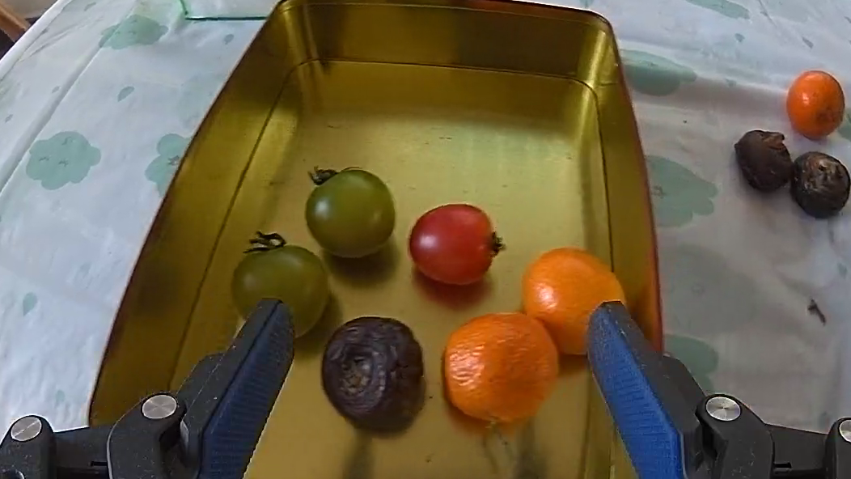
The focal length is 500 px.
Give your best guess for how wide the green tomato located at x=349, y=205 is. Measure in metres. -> Width-wise, the green tomato located at x=349, y=205 comes in at 0.036 metres.
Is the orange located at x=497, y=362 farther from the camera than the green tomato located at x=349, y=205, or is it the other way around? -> Of the orange located at x=497, y=362 and the green tomato located at x=349, y=205, the camera is farther from the green tomato.
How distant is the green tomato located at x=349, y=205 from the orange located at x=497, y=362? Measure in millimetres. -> The distance of the orange located at x=497, y=362 from the green tomato located at x=349, y=205 is about 83 millimetres.
